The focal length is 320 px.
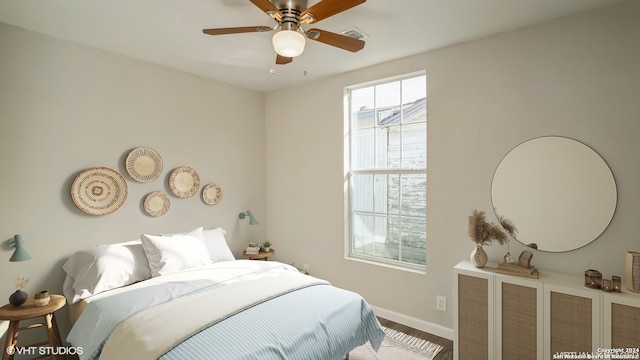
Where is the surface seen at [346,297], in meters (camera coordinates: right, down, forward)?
(0.19, 0.86, 2.32)

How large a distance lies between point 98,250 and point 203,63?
6.41ft

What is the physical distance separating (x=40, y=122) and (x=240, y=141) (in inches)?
75.6

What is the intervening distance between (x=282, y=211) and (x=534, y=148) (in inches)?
111

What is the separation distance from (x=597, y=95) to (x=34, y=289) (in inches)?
176

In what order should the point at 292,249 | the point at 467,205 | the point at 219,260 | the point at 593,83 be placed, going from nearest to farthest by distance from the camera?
the point at 593,83 < the point at 467,205 < the point at 219,260 < the point at 292,249

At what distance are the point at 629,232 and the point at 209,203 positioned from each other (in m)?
3.68

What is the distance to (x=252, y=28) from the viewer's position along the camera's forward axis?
71.6 inches

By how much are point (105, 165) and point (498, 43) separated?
357 cm

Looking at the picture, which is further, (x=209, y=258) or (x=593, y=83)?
(x=209, y=258)

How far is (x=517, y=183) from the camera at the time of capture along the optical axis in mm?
2473

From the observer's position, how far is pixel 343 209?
3535 mm

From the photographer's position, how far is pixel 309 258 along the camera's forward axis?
3.87m

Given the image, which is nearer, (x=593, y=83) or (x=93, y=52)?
(x=593, y=83)

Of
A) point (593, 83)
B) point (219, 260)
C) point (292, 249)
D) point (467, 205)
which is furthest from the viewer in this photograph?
point (292, 249)

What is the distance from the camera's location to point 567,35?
2.28 meters

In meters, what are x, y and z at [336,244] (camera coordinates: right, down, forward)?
(0.19, 0.74, 3.62)

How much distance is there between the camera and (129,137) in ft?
10.0

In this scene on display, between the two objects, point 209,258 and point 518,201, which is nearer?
point 518,201

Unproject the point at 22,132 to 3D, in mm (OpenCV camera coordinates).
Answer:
(-2330, -372, 2475)

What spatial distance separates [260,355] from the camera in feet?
5.42

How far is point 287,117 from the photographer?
405 centimetres

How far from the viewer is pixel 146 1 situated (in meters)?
2.07
